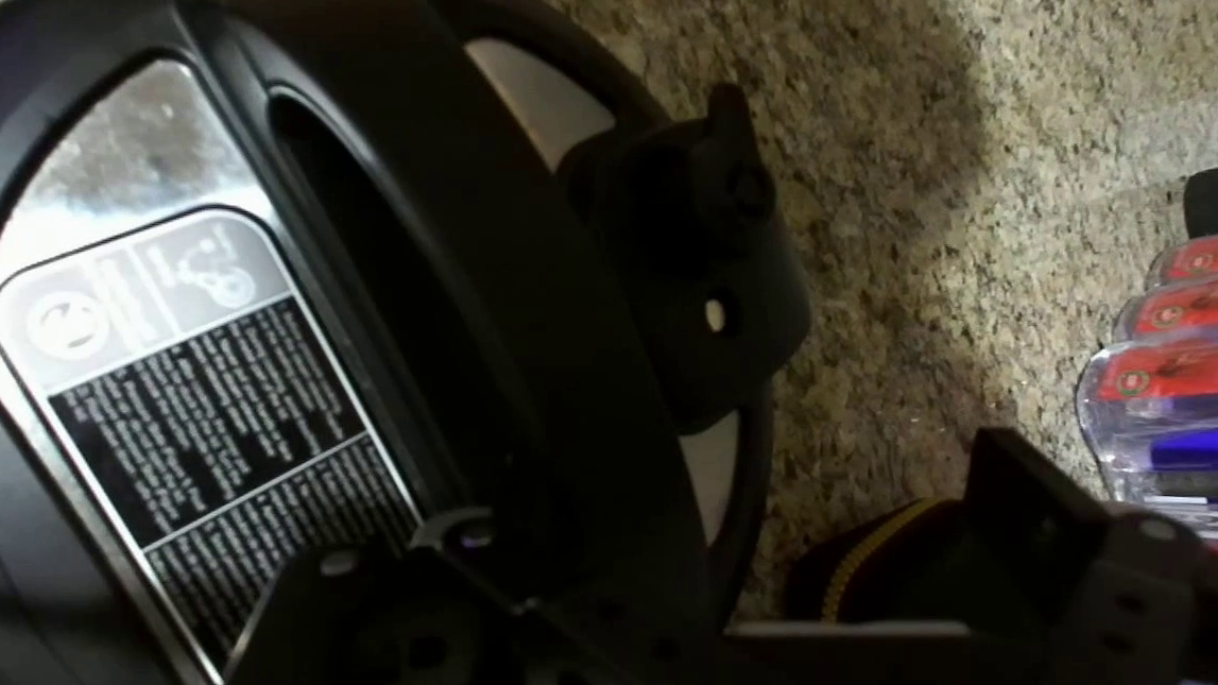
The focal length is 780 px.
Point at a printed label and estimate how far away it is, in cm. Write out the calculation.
Location: (163, 346)
Edges: (90, 487), (324, 342)
Size in pixels = √((324 − 90)² + (487 − 342)²) = 275 px
True size ≈ 4.2 cm
Distance = focal length × true size / size in pixels = 780 × 4.2 / 275 = 11.9 cm
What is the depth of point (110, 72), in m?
0.120
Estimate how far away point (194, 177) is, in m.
0.123
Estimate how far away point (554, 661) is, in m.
0.091
